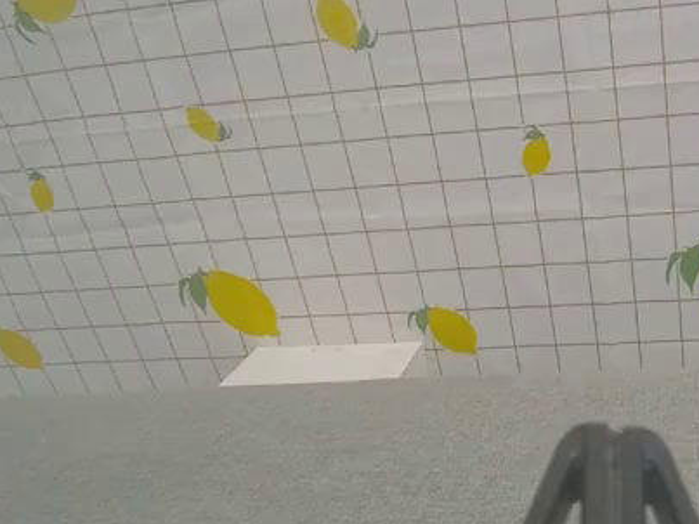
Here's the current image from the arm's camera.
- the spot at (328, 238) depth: 95.0 centimeters
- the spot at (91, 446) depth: 45.3 centimeters
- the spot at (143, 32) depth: 93.8 centimeters
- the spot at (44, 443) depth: 46.8 centimeters
